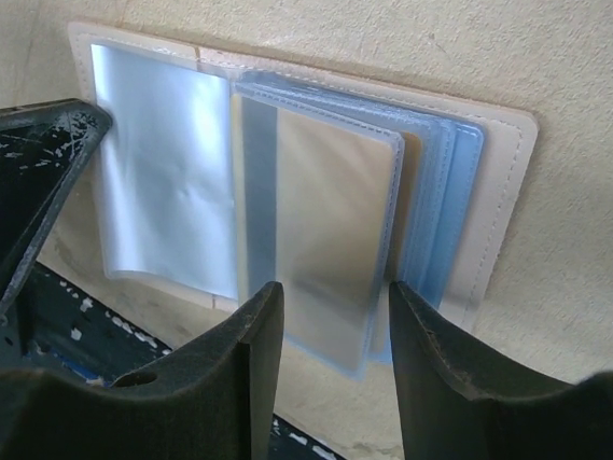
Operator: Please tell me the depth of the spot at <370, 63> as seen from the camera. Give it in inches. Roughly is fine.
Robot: 5 inches, roughly.
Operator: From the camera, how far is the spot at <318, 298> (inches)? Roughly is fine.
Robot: Its depth is about 7 inches.
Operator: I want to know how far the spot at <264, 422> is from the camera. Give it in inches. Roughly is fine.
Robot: Its depth is about 4 inches.
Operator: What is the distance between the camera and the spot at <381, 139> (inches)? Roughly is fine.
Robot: Roughly 5 inches.
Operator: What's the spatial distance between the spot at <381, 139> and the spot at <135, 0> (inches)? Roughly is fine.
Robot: ~4 inches
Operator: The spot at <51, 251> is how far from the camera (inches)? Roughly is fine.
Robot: Estimated at 10 inches.
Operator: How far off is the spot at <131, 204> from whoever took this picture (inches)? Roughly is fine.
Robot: Approximately 8 inches.
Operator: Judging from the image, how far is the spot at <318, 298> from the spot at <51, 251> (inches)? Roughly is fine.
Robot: My estimate is 6 inches.
